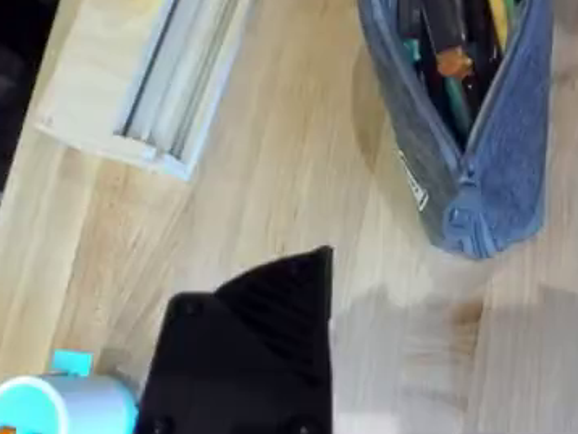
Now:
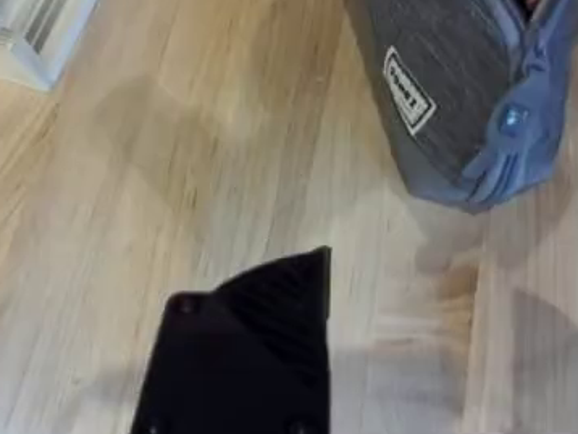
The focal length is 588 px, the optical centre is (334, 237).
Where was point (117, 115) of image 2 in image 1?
[231, 194]
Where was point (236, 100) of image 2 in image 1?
[309, 178]
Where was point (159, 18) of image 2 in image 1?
[256, 119]
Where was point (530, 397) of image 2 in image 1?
[517, 400]
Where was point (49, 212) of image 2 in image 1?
[192, 263]
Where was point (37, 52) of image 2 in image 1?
[179, 159]
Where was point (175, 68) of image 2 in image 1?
[268, 157]
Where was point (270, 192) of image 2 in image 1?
[332, 246]
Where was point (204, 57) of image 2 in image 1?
[287, 146]
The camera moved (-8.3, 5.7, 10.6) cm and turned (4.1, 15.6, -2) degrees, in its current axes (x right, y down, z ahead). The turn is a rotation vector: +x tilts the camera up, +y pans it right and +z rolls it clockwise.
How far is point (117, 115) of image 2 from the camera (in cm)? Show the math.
Match in image 1: (231, 194)
Lens distortion: small
With the camera's turn undone = (231, 194) rotated by (-4.1, -15.6, 2) degrees = (55, 228)
Parallax in y = 228 − 115 = 113 px
Pixels from centre = 228 − 237 = -9 px
Depth = (focal length × move down − pixels from centre × move ahead) / parallax = (588 × 5.7 − (-9) × 10.6) / 113 = (3351.6 − (-95.4)) / 113 = 3447 / 113 = 30.5 cm
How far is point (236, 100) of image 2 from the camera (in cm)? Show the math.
Match in image 1: (309, 178)
Lens distortion: small
With the camera's turn undone = (309, 178) rotated by (-4.1, -15.6, 2) degrees = (145, 215)
Parallax in y = 215 − 100 = 115 px
Pixels from centre = 215 − 237 = -22 px
Depth = (focal length × move down − pixels from centre × move ahead) / parallax = (588 × 5.7 − (-22) × 10.6) / 115 = (3351.6 − (-233.2)) / 115 = 3584.8 / 115 = 31.2 cm
